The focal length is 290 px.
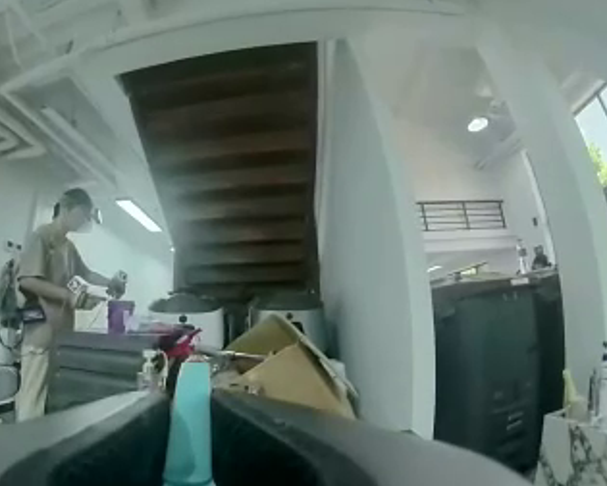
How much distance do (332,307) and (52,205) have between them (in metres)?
2.860

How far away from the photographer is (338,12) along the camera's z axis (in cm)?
133.8

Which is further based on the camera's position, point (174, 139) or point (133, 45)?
point (174, 139)

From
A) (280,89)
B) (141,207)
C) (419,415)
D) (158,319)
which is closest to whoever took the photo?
(419,415)

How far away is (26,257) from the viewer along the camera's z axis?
96.3 cm

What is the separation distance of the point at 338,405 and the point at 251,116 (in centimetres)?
172.6

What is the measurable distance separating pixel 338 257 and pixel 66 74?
2.200 metres

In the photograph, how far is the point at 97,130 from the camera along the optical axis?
1883 millimetres

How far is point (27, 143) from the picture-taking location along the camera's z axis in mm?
1489

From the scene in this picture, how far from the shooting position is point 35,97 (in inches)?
50.81

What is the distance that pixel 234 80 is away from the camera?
5.534ft

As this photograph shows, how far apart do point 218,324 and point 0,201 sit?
211.8 cm

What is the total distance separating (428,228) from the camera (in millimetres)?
7422

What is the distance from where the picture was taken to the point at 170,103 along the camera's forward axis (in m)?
1.740

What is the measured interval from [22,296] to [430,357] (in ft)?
5.970

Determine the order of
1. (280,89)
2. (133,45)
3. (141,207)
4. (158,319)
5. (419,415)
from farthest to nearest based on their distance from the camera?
(141,207)
(280,89)
(158,319)
(133,45)
(419,415)

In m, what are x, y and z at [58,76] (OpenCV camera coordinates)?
(-1.339, -1.039, 1.161)

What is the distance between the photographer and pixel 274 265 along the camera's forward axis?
9.595ft

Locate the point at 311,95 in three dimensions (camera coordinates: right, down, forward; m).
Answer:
(0.092, -0.956, 1.863)

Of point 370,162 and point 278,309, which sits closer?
point 370,162

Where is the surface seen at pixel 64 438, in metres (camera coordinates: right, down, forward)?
(-0.055, 0.051, 0.047)

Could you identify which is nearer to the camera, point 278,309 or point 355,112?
point 355,112

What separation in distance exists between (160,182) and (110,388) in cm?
164.3
